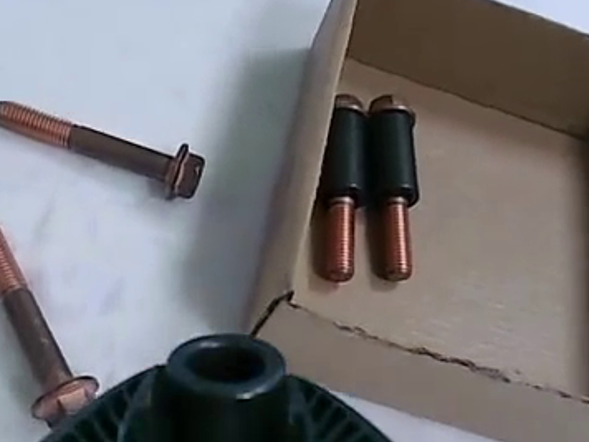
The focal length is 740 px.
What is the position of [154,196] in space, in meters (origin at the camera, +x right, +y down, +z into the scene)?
(-0.050, -0.009, 0.266)

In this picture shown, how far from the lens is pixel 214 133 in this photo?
11.40 inches

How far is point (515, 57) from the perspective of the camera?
12.33 inches

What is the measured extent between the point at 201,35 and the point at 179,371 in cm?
21.9

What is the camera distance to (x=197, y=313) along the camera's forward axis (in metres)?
0.246

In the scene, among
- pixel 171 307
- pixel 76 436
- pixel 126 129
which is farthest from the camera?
pixel 126 129

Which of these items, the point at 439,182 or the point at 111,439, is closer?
the point at 111,439

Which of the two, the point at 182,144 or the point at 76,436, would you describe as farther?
the point at 182,144

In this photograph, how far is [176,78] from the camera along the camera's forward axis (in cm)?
29.8

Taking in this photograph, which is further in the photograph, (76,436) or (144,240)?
(144,240)

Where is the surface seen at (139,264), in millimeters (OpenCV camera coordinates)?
(-52, 14, 249)

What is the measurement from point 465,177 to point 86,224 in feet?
0.514

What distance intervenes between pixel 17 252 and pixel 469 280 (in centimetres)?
16.6

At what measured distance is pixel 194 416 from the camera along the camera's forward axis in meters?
0.118

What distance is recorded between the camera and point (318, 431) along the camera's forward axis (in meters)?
0.115

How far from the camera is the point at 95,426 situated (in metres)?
0.112

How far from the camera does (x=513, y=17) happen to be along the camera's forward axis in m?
0.299

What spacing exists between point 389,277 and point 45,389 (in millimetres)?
128

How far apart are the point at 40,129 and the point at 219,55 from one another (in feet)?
0.288

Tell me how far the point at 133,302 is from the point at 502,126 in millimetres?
186

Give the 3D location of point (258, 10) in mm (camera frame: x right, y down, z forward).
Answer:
(-16, -91, 334)

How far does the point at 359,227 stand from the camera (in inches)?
11.20

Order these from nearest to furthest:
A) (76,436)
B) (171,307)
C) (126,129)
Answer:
1. (76,436)
2. (171,307)
3. (126,129)
